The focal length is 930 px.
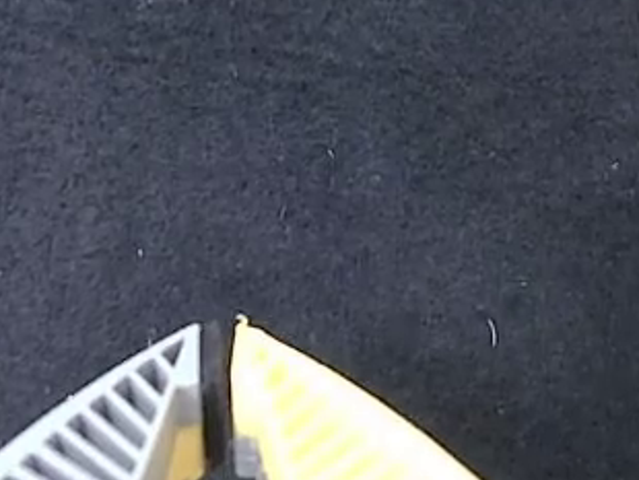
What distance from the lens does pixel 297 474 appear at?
0.11 m

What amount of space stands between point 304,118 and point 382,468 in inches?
4.92

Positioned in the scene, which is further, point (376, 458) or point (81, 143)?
point (81, 143)

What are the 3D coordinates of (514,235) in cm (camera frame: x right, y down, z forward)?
(4.2, -0.1, 20.3)

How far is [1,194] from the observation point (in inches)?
8.40

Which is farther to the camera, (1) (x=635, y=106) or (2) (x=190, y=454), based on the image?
(1) (x=635, y=106)

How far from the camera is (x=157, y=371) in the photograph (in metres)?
0.12

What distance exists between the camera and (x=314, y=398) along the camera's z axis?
0.387 feet

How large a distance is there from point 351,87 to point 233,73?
0.095ft

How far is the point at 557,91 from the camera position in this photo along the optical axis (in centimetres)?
21.7

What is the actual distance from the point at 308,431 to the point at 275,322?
8.6 cm

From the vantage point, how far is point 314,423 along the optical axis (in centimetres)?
11.4

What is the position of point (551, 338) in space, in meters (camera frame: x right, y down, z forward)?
(0.047, 0.020, 0.192)

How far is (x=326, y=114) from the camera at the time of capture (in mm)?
217

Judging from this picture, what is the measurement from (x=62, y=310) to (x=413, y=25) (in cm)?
10.7

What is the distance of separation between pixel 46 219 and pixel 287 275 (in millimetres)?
57

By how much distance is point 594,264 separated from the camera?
199 millimetres

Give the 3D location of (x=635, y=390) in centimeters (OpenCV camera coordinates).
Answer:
(6.2, 3.0, 18.7)

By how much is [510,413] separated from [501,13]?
9.8cm

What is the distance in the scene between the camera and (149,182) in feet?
0.69

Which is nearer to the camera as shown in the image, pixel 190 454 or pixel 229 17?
pixel 190 454
